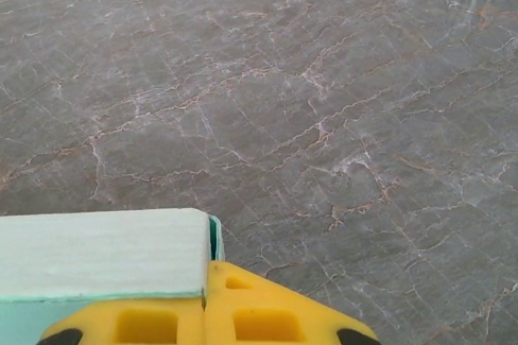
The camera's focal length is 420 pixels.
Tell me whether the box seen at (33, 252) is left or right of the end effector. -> Left for the box seen at (33, 252).
